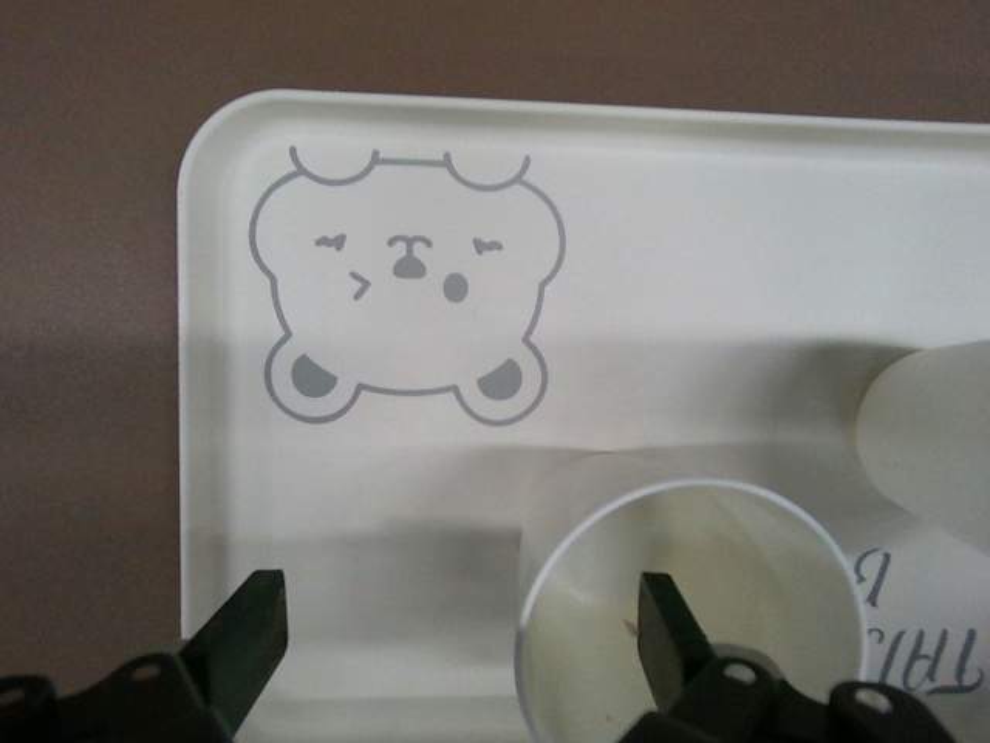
<question>Sliding the cup straight sideways out of the frame, which way is the longer trip, left or right?
1: right 2: left</question>
<answer>2</answer>
<question>If every pixel's y were replaced by height minus y, which side would the cup land on, left or right?
1: left 2: right</question>
<answer>2</answer>
